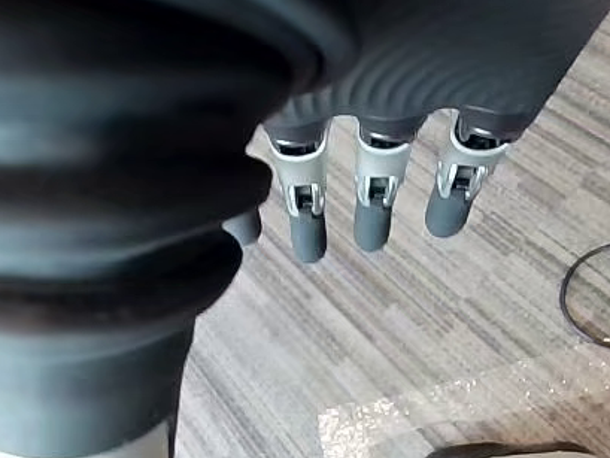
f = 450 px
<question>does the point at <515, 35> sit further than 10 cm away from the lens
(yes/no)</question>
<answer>No.</answer>
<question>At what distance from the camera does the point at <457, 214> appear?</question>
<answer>Approx. 17.3 cm.</answer>
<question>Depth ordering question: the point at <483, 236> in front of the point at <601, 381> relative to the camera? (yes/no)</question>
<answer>No.</answer>
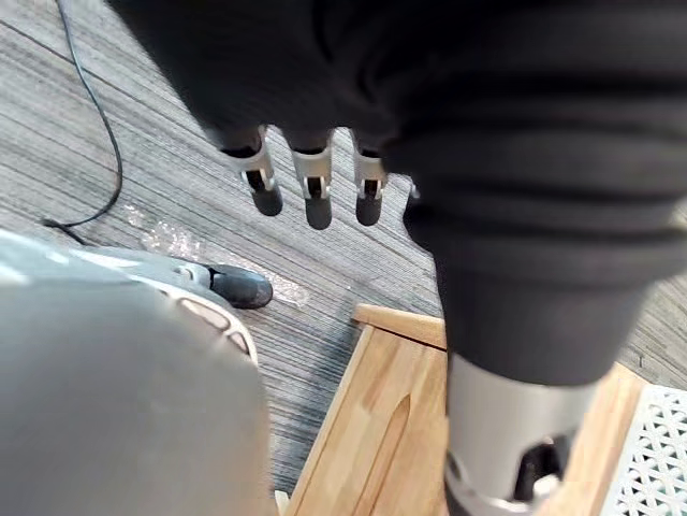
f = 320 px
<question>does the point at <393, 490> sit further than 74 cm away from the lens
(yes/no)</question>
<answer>No.</answer>
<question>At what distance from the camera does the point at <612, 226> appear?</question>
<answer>Approx. 4.5 cm.</answer>
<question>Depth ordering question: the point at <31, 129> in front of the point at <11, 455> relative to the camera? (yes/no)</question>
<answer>No.</answer>
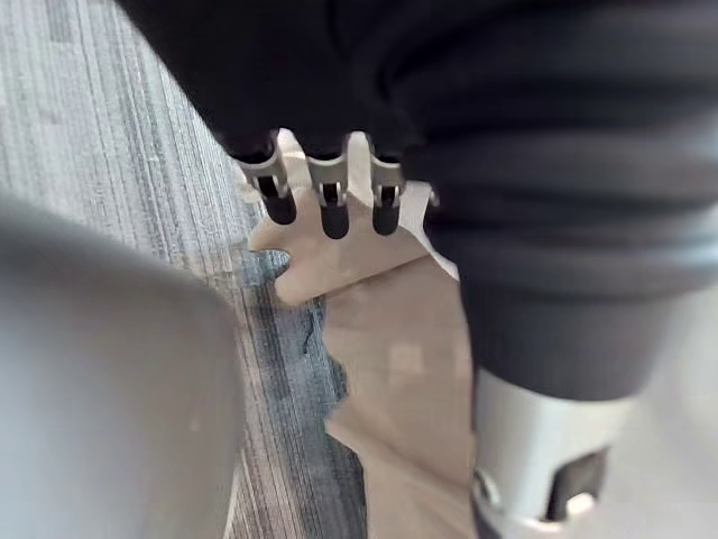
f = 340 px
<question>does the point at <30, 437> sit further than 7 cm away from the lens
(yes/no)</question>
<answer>Yes.</answer>
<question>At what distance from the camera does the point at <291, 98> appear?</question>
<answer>Approx. 7.7 cm.</answer>
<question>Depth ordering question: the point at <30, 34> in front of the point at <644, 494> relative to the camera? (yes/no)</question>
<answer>No.</answer>
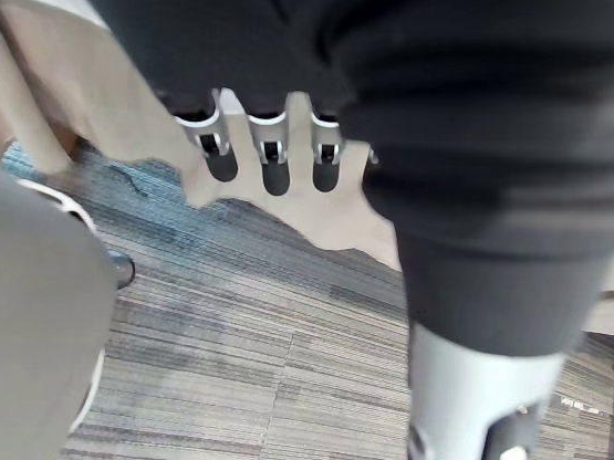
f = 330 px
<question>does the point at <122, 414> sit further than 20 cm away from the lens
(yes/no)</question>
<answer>Yes.</answer>
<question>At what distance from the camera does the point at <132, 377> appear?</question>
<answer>Approx. 49.8 cm.</answer>
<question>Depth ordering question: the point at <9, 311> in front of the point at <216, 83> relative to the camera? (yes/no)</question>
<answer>No.</answer>
